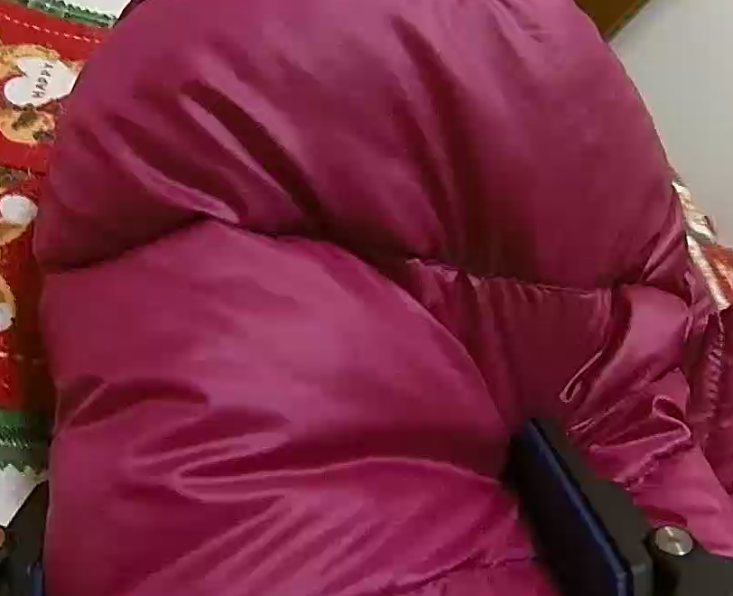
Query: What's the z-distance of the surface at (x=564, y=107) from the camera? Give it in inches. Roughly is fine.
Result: 4 in
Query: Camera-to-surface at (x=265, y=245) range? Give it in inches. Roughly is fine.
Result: 3 in
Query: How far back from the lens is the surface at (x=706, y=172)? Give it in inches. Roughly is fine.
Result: 56 in
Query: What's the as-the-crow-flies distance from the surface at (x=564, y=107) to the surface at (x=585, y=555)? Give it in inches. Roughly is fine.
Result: 3 in
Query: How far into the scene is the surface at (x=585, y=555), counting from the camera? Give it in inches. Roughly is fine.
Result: 3 in
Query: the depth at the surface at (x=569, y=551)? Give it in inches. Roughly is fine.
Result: 3 in
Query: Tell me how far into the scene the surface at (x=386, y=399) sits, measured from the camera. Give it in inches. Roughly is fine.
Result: 3 in
